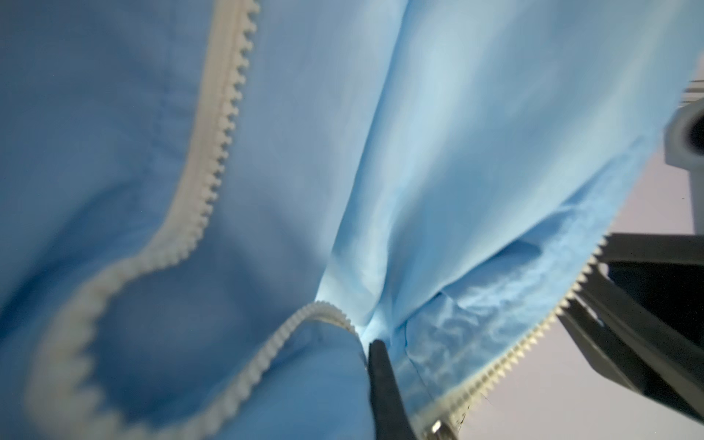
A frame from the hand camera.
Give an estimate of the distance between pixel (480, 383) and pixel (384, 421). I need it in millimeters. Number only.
57
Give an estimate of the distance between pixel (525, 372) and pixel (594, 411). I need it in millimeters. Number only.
113
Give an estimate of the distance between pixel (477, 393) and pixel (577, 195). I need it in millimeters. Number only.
78
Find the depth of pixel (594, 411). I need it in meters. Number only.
0.473
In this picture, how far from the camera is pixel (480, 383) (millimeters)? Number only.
96
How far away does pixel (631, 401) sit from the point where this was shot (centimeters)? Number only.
44.3
